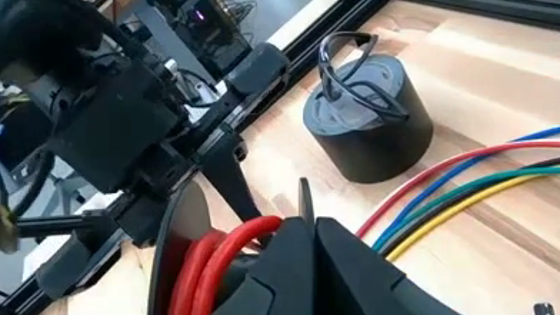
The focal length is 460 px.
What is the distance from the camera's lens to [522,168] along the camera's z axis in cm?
36.7

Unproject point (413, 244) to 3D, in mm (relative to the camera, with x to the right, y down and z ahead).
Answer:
(110, 71, 384)

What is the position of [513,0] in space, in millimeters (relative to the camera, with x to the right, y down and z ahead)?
(250, -168, 500)

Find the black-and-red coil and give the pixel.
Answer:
(219, 274)

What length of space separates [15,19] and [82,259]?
126mm

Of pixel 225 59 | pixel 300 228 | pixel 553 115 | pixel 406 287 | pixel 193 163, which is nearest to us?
pixel 406 287

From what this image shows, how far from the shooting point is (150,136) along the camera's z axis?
23.8cm

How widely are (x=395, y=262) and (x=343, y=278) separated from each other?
0.32 meters

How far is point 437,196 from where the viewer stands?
0.40 meters

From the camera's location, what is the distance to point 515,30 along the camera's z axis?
483 millimetres

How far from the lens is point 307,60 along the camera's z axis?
0.66m

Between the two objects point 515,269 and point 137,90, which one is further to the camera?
point 515,269

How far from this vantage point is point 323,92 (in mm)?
438

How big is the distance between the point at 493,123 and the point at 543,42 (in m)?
0.11

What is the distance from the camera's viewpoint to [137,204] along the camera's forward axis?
0.810ft

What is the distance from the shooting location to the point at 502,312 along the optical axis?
31.0cm

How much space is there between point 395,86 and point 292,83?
0.27 meters

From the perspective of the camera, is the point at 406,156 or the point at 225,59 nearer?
the point at 406,156
